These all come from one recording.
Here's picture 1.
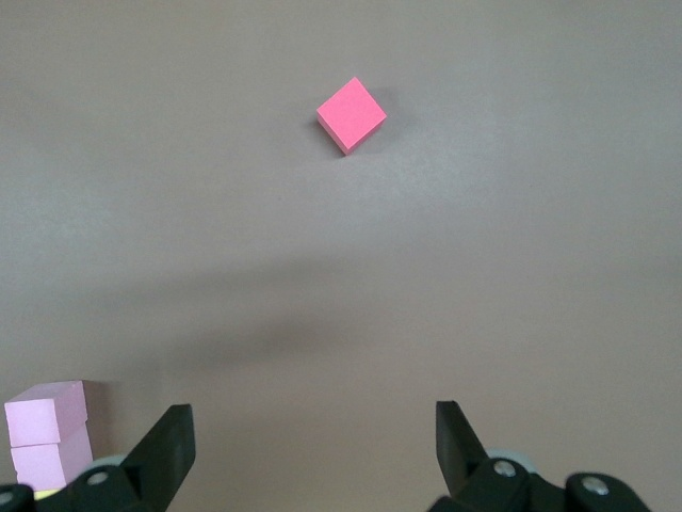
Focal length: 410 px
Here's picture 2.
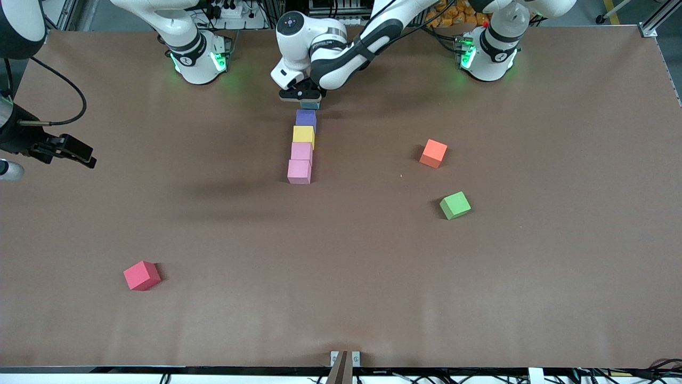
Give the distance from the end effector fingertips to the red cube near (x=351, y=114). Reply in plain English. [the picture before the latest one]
The Euclidean distance from the gripper fingertips to the red cube near (x=351, y=114) is 0.381 metres.
